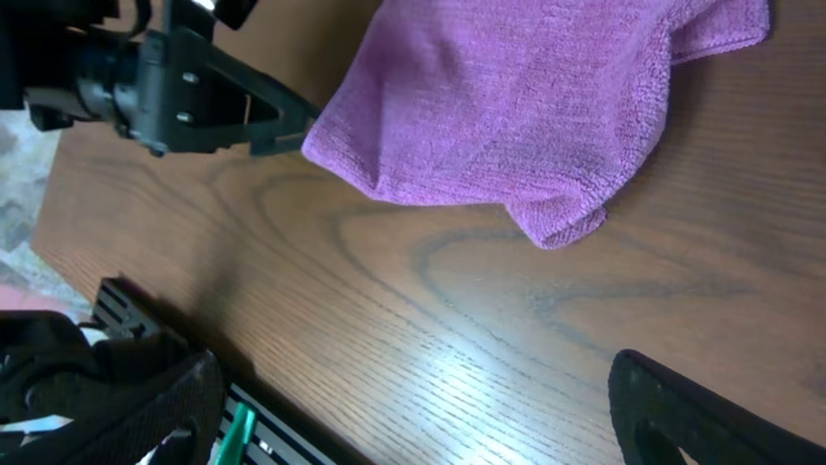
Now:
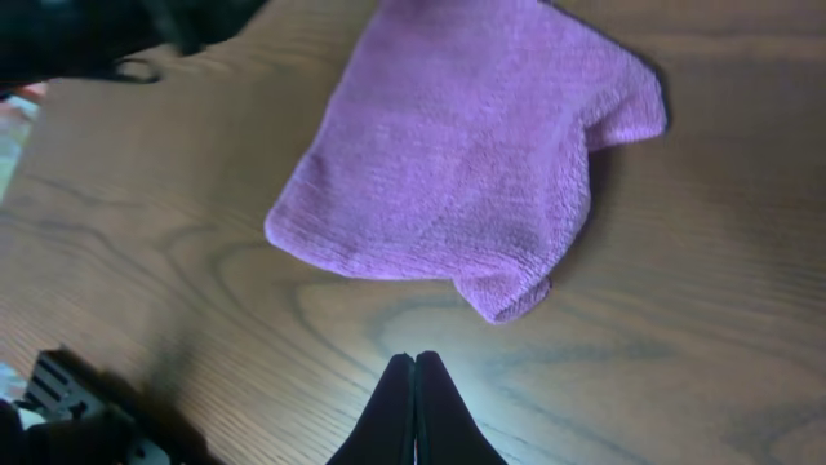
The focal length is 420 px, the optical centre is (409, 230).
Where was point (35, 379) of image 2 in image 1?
[99, 302]
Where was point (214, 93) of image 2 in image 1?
[252, 20]
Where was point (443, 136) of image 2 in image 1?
[497, 54]
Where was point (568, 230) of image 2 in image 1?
[640, 150]
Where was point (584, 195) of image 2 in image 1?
[661, 110]
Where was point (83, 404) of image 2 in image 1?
[142, 326]
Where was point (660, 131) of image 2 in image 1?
[759, 37]
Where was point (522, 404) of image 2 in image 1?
[573, 340]
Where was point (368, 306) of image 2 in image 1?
[412, 238]
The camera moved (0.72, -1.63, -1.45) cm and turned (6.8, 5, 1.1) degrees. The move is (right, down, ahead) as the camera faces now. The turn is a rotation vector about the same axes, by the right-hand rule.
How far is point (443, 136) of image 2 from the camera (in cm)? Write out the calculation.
Match in image 1: (497, 54)
Lens distortion: small
Corrected for the turn = (497, 54) rotated by (-6.8, -5, -1.1) degrees = (454, 111)
Shift in y = 111 - 136 = -25 px
Pixels from centre = 111 - 230 = -119 px
Depth = (focal length × move down - pixels from centre × move ahead) / shift = (420 × (-1.63) - (-119) × (-1.45)) / (-25) = (-684.6 - 172.55) / (-25) = -857.15 / (-25) = 34.3 cm
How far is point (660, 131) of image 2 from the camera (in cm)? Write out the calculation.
Match in image 1: (759, 37)
Lens distortion: small
Corrected for the turn = (759, 37) rotated by (-6.8, -5, -1.1) degrees = (685, 99)
Shift in y = 99 - 131 = -32 px
Pixels from centre = 99 - 230 = -131 px
Depth = (focal length × move down - pixels from centre × move ahead) / shift = (420 × (-1.63) - (-131) × (-1.45)) / (-32) = (-684.6 - 189.95) / (-32) = -874.55 / (-32) = 27.3 cm
